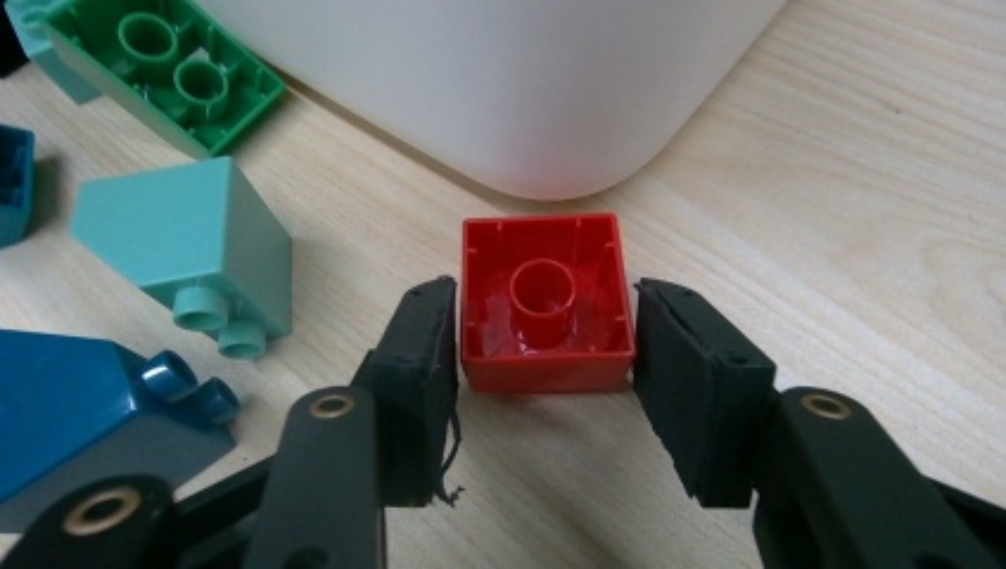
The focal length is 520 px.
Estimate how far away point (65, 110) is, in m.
0.163
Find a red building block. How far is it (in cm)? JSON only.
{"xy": [518, 314], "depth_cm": 9.2}
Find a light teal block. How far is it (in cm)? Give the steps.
Location: (179, 224)
Edges: (153, 297), (248, 185)
Size in the image = √((248 − 153)² + (297 − 185)²) = 147 px
Actual size ≈ 3.0 cm
Distance from the camera = focal length × actual size ÷ size in the image = 520 × 3.0 ÷ 147 = 10.6 cm
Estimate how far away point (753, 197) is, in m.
0.134
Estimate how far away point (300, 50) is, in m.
0.130
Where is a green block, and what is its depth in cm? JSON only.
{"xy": [148, 48], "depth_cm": 14.4}
